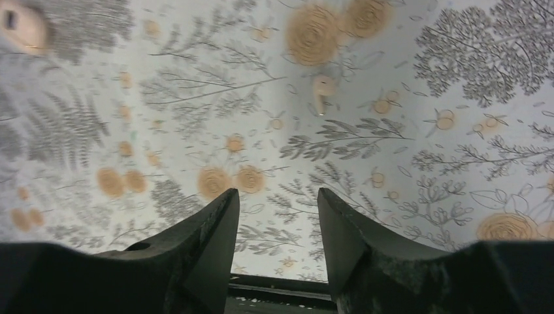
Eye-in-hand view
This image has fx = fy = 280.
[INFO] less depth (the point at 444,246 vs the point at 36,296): the point at 36,296
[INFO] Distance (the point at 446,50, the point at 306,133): 12.1 cm
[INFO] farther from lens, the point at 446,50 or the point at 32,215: the point at 32,215
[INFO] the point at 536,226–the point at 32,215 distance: 59.8 cm
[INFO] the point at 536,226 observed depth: 21.5 cm
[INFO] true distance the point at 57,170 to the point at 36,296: 42.5 cm
